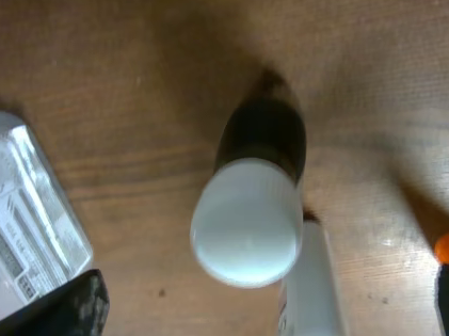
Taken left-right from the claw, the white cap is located 0.3 cm to the left.
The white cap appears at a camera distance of 8.8 cm.
